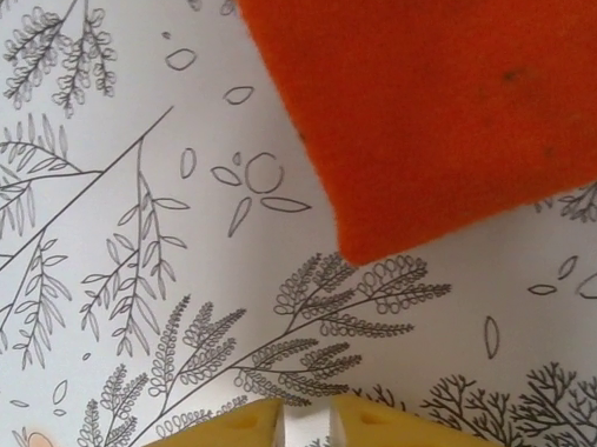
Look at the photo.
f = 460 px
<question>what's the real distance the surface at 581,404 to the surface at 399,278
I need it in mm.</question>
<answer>36 millimeters.</answer>
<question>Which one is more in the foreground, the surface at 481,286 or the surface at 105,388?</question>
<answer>The surface at 481,286.</answer>
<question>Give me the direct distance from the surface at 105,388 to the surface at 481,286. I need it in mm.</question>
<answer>94 millimeters.</answer>
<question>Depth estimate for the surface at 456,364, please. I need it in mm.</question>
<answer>81 millimeters.</answer>
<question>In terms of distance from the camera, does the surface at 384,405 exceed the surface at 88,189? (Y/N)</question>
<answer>N.</answer>
